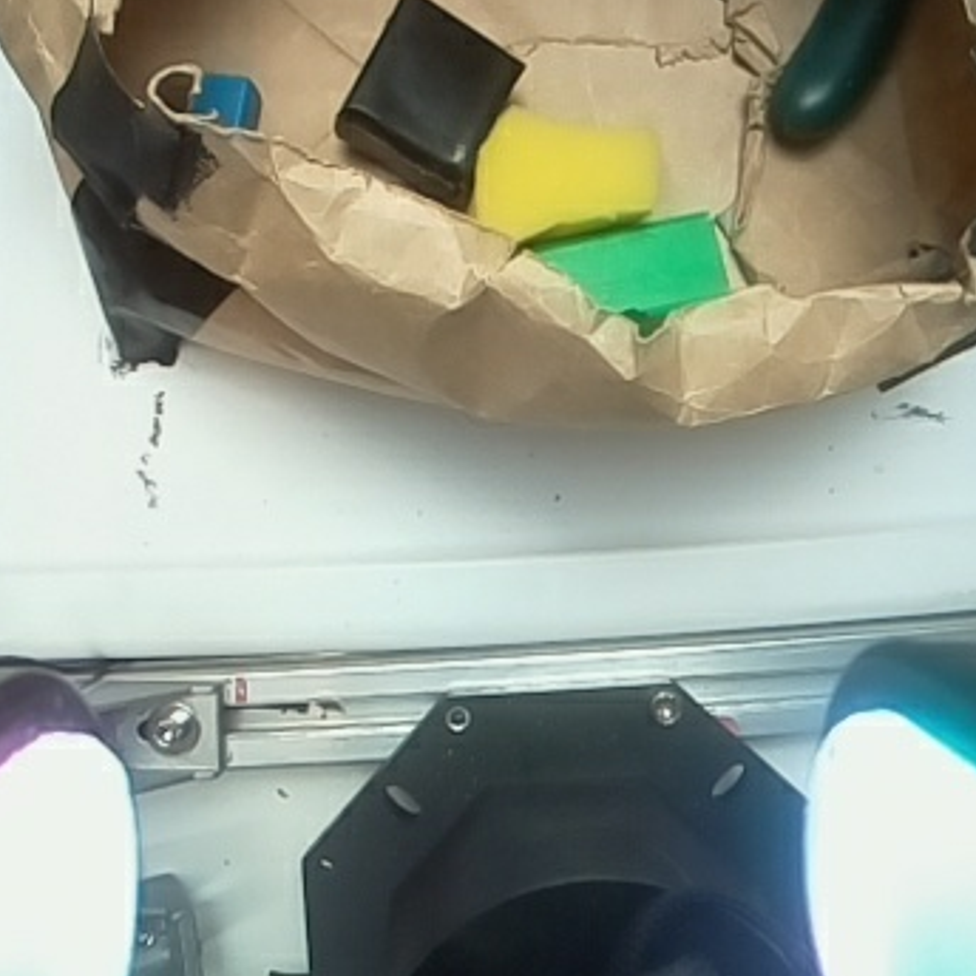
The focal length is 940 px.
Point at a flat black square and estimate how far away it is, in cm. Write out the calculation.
Location: (427, 92)
Edge pixels: (364, 62), (490, 129)
Apparent span = √((490 − 364)² + (129 − 62)²) = 143 px
Actual span ≈ 4.0 cm
Distance = focal length × actual span / apparent span = 940 × 4.0 / 143 = 26.3 cm
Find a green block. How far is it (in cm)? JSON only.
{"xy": [656, 262], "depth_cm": 27.1}
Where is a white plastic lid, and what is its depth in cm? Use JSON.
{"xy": [517, 503], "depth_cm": 27.8}
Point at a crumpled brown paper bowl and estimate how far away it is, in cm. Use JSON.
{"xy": [435, 287], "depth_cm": 17.6}
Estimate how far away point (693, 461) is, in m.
0.278
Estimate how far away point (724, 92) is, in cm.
29.0
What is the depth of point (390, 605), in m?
0.276
